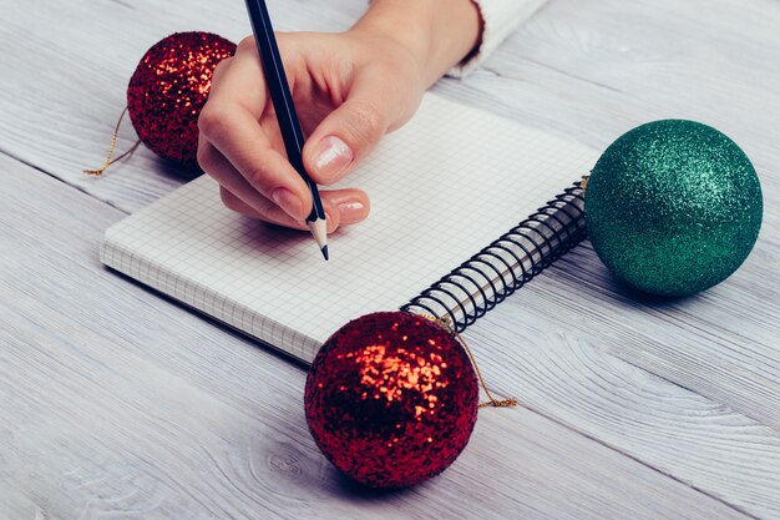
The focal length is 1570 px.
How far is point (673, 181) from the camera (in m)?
0.530
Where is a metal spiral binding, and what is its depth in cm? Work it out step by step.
Position in the image: (506, 262)
Edge pixels: (418, 313), (583, 206)
Apparent size = √((583 - 418)² + (313 - 206)²) = 197 px
Real size ≈ 7.2 cm
Distance = focal length × real size / apparent size = 1570 × 7.2 / 197 = 57.4 cm
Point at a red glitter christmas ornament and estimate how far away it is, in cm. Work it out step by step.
Position in the image: (391, 399)
Edge pixels: (376, 486), (406, 313)
Apparent size = √((406 - 376)² + (486 - 313)²) = 176 px
Real size ≈ 5.3 cm
Distance = focal length × real size / apparent size = 1570 × 5.3 / 176 = 47.3 cm
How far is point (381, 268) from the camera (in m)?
0.563
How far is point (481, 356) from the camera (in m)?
0.545
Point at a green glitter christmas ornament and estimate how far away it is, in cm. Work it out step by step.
Position in the image: (673, 207)
Edge pixels: (591, 237), (756, 177)
Apparent size = √((756 - 591)² + (237 - 177)²) = 176 px
Real size ≈ 6.0 cm
Distance = focal length × real size / apparent size = 1570 × 6.0 / 176 = 53.5 cm
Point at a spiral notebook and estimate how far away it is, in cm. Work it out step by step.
Position in the image: (381, 258)
Edge pixels: (109, 266), (580, 191)
Apparent size = √((580 - 109)² + (266 - 191)²) = 477 px
Real size ≈ 17.6 cm
Distance = focal length × real size / apparent size = 1570 × 17.6 / 477 = 57.9 cm
